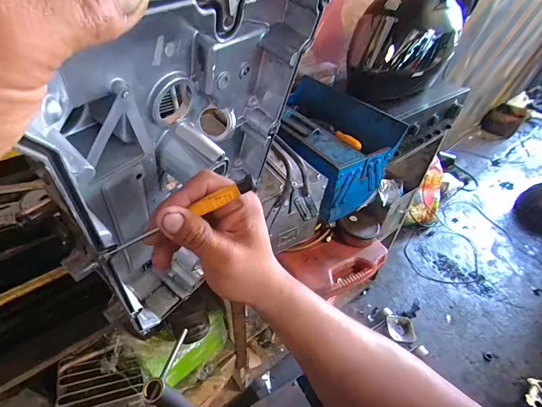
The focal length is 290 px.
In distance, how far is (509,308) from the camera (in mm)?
1583

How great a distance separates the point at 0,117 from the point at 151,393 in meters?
0.454

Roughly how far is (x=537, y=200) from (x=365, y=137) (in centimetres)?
227.8

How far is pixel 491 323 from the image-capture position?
1.530m

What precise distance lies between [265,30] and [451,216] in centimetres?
216.0

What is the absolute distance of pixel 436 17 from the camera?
30.87 inches

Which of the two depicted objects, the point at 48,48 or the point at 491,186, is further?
the point at 491,186

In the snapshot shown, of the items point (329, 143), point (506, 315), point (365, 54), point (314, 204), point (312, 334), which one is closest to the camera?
point (312, 334)

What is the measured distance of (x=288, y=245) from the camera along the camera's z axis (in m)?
0.614

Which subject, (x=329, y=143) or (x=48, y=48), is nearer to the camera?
(x=48, y=48)

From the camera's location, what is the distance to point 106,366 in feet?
2.234

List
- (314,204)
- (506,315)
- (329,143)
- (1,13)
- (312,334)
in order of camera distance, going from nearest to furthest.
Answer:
(1,13), (312,334), (314,204), (329,143), (506,315)

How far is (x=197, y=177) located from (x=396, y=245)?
5.860 ft

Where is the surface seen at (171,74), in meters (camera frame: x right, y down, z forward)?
(-0.082, -0.106, 0.235)

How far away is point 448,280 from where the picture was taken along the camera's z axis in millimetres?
1674

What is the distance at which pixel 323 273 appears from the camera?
1.058 meters

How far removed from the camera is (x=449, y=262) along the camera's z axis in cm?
178.8

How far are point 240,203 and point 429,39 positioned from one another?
0.844 m

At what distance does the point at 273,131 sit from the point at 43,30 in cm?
27.0

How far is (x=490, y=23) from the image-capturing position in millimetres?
2030

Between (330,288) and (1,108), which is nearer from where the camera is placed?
(1,108)

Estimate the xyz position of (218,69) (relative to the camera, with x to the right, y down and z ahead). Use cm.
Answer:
(-4.5, -11.4, 24.6)

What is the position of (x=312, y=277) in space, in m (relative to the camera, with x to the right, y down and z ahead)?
(0.145, 0.267, 1.047)
